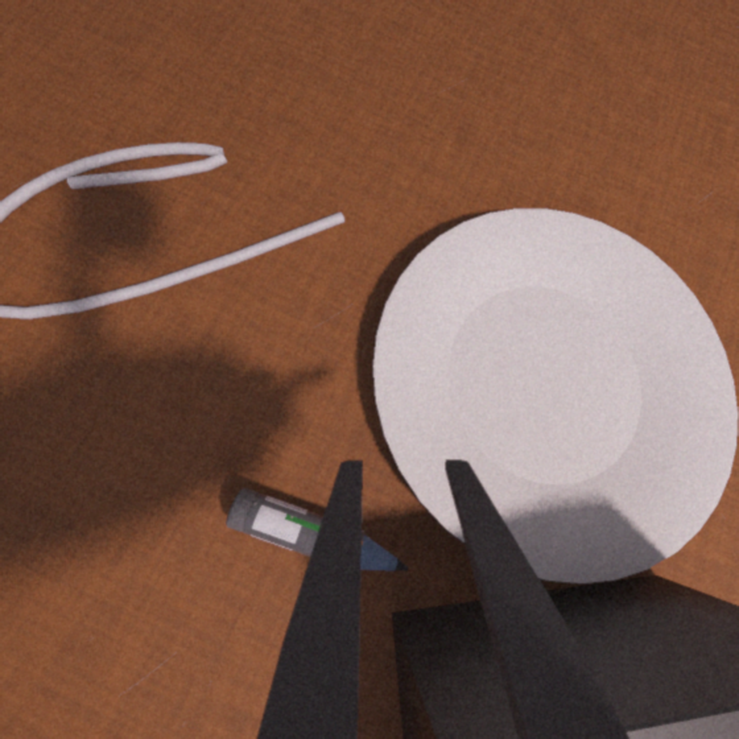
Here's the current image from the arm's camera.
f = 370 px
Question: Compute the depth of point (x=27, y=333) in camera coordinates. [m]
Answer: In this image, the depth of point (x=27, y=333) is roughly 0.192m.

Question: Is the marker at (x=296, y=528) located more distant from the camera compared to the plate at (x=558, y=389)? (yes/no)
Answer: no

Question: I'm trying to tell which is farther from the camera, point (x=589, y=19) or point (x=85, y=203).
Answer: Between point (x=589, y=19) and point (x=85, y=203), the greater distance from the camera belongs to point (x=589, y=19).

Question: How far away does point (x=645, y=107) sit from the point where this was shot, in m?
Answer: Point (x=645, y=107) is at a depth of 0.268m.

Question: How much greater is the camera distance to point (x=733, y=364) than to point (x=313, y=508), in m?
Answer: From the viewpoint, point (x=733, y=364) is farther than point (x=313, y=508) by approximately 0.041m.

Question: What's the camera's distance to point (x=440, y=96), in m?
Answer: Along the camera's viewing axis, point (x=440, y=96) is 0.253m out.

